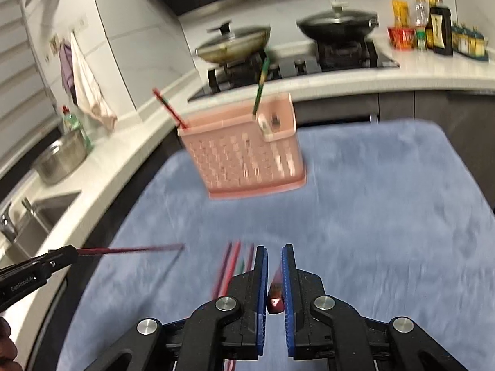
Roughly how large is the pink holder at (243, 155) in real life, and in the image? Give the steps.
Actual span: about 16.5 cm
Edge pixels: (232, 103), (250, 196)
Span in the image = sqrt((250 - 232)^2 + (196 - 103)^2) = 95 px
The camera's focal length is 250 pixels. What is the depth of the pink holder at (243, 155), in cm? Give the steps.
Distance = focal length * actual span / span in the image = 250 * 16.5 / 95 = 43.4 cm
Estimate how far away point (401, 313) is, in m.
0.234
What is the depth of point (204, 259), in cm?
36.4
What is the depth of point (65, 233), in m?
0.402
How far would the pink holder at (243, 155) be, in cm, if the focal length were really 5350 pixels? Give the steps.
Distance = focal length * actual span / span in the image = 5350 * 16.5 / 95 = 929.2 cm
